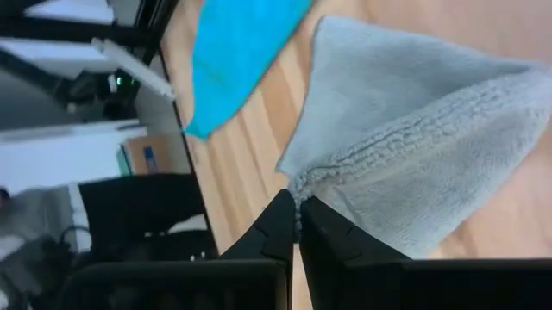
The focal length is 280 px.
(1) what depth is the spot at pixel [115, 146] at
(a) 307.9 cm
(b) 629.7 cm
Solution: (a)
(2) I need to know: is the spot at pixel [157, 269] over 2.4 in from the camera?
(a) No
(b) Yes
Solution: (a)
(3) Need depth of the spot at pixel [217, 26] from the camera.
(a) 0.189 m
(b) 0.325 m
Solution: (b)
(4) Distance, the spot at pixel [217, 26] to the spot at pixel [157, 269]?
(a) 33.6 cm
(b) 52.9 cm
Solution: (a)
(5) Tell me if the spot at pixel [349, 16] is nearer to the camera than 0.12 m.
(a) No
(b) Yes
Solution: (a)
